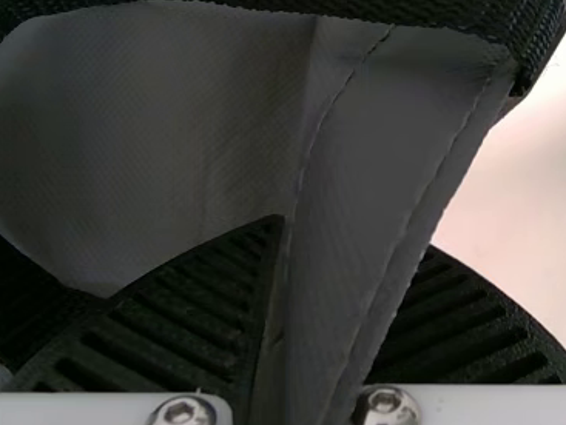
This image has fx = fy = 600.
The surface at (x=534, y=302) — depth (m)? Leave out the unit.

0.439

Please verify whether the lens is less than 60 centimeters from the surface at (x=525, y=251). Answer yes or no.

Yes.

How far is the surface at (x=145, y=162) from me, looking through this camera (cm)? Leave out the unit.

24.7

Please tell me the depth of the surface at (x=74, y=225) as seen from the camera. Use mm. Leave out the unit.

252

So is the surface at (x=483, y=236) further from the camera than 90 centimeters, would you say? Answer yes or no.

No.

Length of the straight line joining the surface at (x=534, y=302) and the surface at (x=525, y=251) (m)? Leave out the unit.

0.039

